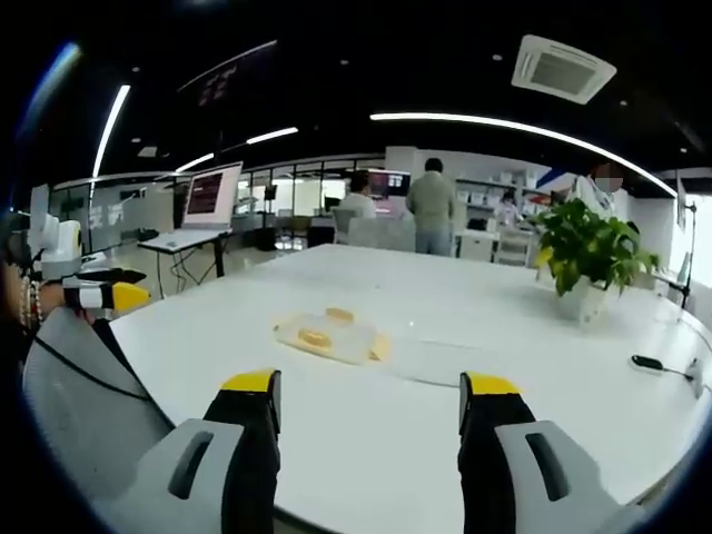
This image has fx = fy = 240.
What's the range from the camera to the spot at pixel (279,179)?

In camera coordinates, the spot at pixel (279,179) has a depth of 563.3 cm.

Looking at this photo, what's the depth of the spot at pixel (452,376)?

The estimated depth of the spot at pixel (452,376) from the camera is 30.6 cm.

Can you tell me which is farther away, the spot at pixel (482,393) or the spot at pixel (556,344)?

Depth comparison of the spot at pixel (482,393) and the spot at pixel (556,344): the farther is the spot at pixel (556,344).

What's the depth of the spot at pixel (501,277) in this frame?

The scene depth at the spot at pixel (501,277) is 83.5 cm.

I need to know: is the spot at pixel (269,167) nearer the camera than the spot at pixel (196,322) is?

nope

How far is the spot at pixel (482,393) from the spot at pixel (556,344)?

distance from the spot at pixel (482,393) to the spot at pixel (556,344) is roughly 45.8 cm

